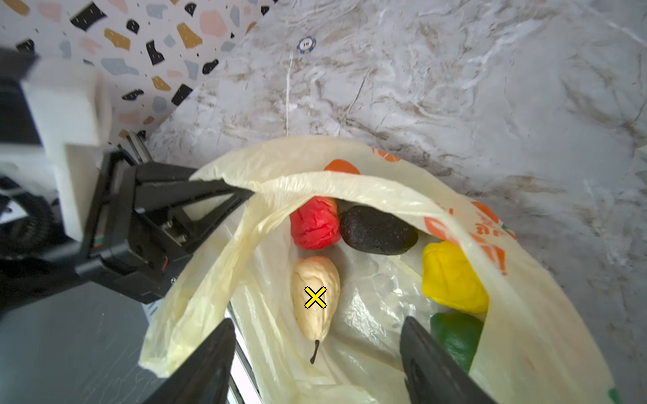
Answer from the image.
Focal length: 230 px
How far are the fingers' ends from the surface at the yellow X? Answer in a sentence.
Distance is 0.162 meters.
